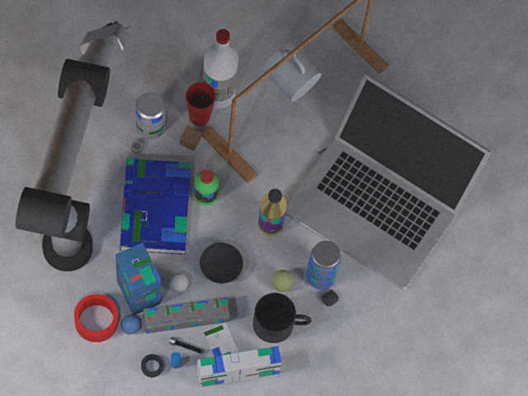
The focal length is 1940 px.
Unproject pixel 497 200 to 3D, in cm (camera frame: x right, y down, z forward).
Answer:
(53.1, 0.7, 442.5)

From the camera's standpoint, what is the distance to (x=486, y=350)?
4.29 m

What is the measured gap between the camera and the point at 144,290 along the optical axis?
4157 mm

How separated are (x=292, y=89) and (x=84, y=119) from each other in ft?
1.72

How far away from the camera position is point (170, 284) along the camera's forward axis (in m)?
4.28

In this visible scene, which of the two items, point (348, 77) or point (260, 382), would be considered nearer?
point (260, 382)

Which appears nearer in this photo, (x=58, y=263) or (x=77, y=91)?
(x=77, y=91)

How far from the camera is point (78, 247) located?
4267 millimetres

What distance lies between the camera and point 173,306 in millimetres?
4248

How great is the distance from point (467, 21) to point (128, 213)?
0.94 metres

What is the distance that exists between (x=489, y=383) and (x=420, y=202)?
0.44 metres

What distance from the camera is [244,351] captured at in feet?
13.68

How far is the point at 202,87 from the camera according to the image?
14.397ft

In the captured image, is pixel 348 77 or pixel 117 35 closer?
pixel 117 35

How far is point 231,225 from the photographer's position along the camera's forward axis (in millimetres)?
4368

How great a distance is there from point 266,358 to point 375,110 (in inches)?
24.48

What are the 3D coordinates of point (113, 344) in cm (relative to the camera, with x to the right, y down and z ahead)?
(-32.9, 32.0, 424.9)
